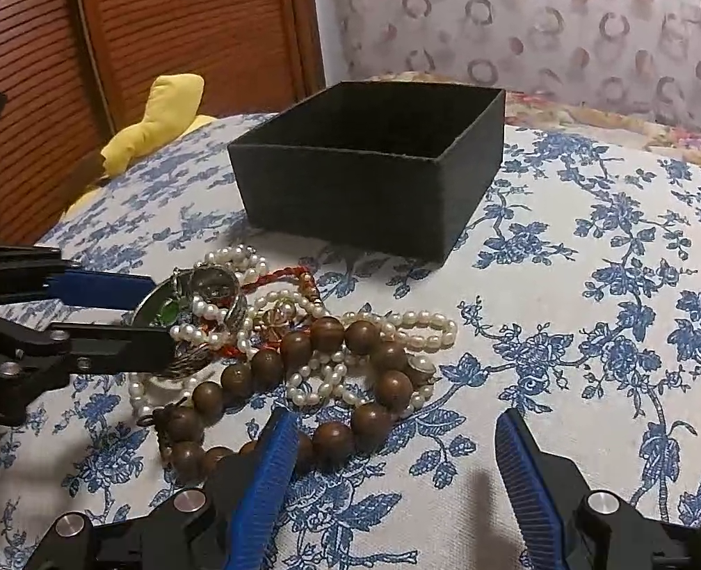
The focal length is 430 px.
Query: What's the distance to the spot at pixel x=409, y=111 from the camera position (metres)? Use a full sentence.
Result: In this image, the depth of the spot at pixel x=409, y=111 is roughly 0.286 m.
Query: Are the camera and the wooden beads at x=329, y=441 separated by more than 0.26 m? Yes or no?
Result: no
Query: distance camera the box at x=371, y=191
I need it in metres. Use a full sentence.
Result: The depth at the box at x=371, y=191 is 0.199 m.
Query: Point to a yellow cushion, then give the depth in metres.
Result: x=155, y=121, 0.644 m
